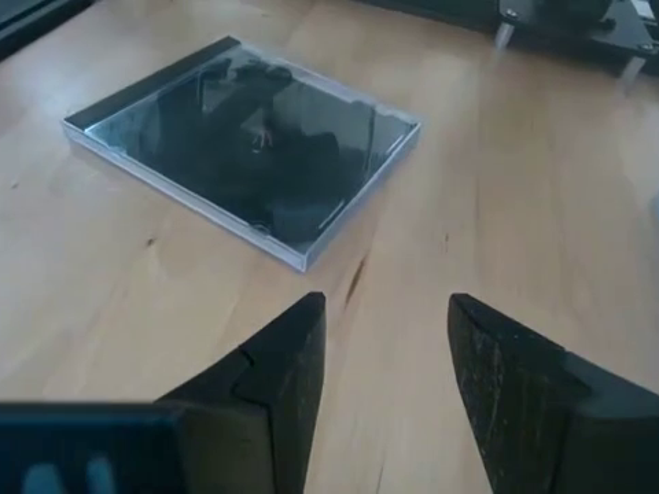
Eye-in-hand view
Give the horizontal offset in the image from the fingertips to the case located at 254,146. Use a full sentence. It may not be in the frame, in which case answer "none". Centering the tool tip on the case located at 254,146 calls for a sideways translation of 6.1 cm left.
